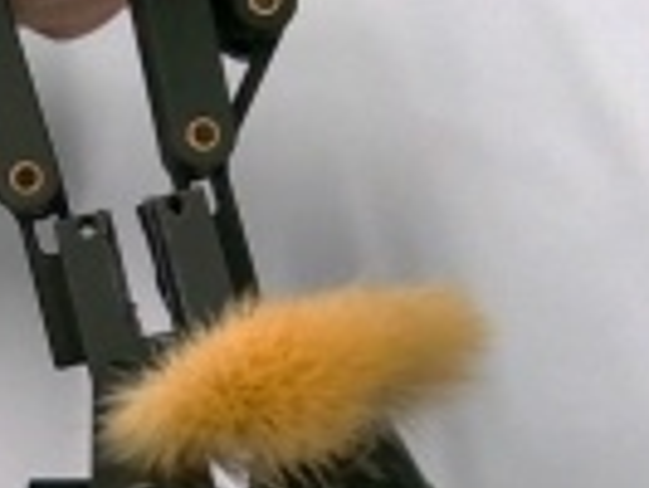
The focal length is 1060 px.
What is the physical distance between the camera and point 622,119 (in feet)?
1.111

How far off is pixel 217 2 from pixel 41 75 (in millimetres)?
230

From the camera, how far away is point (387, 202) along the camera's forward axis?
1.064 ft

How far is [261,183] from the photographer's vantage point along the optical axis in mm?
335

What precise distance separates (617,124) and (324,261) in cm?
9.6

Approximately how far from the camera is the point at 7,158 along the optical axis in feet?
0.517

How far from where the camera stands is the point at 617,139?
0.334 metres

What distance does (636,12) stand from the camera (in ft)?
1.220

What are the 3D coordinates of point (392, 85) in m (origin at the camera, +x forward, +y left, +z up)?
(0.361, -0.020, 0.051)

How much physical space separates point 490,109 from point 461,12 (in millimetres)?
52

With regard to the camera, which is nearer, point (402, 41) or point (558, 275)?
point (558, 275)

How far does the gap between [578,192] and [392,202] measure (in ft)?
0.166

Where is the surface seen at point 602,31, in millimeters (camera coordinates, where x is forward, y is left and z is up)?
(367, -85, 66)

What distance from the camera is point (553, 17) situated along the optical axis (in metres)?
0.376

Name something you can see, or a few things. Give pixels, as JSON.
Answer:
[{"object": "brush", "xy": [295, 387]}]

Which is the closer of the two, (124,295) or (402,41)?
(124,295)

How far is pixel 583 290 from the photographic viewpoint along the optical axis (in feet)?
0.970

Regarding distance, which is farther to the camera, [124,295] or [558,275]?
[558,275]
